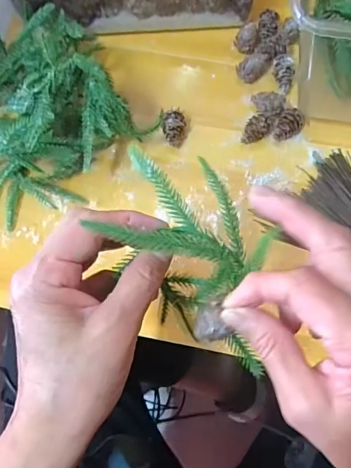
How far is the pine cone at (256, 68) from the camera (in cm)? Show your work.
Endpoints: (240, 79), (267, 53)
Actual size ≈ 3.9 cm
Size in pixels = sqrt((267 - 240)^2 + (79 - 53)^2) = 37 px
Focal length ≈ 410 px
Depth = focal length * actual size / size in pixels = 410 * 3.9 / 37 = 43.2 cm
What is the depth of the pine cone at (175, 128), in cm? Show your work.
Endpoints: (173, 109), (174, 147)
Actual size ≈ 3.8 cm
Size in pixels = sqrt((174 - 173)^2 + (147 - 109)^2) = 38 px
Depth = focal length * actual size / size in pixels = 410 * 3.8 / 38 = 41.0 cm
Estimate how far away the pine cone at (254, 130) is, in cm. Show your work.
Endpoints: (256, 113), (256, 142)
Actual size ≈ 2.9 cm
Size in pixels = 142 - 113 = 29 px
Depth = focal length * actual size / size in pixels = 410 * 2.9 / 29 = 41.0 cm
